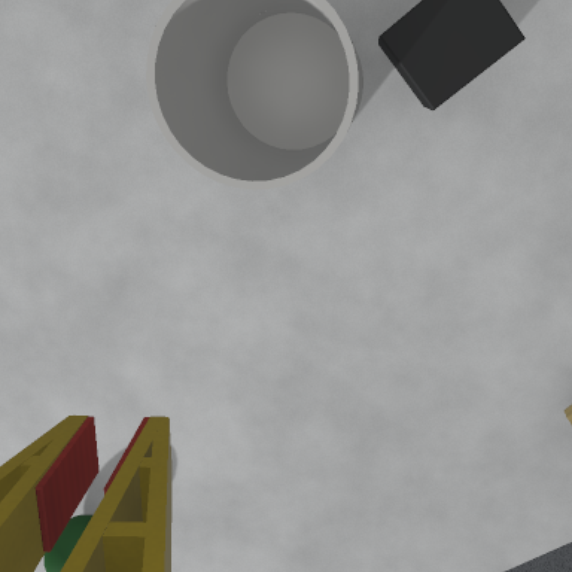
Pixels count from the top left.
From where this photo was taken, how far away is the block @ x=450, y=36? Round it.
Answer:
23 cm.
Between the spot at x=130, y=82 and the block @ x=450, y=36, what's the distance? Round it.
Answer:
17 cm.
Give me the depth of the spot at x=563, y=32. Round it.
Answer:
27 cm.
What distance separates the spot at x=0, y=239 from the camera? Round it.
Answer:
35 cm.
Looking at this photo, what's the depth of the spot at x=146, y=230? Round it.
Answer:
33 cm.
